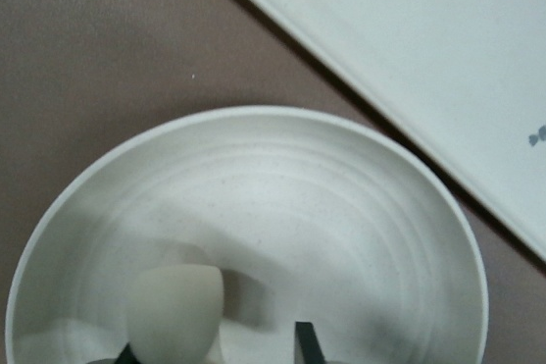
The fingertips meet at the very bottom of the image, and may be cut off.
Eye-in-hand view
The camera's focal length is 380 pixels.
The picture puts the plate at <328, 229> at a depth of 6 inches.
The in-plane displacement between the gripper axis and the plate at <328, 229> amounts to 2 inches right and 2 inches up.
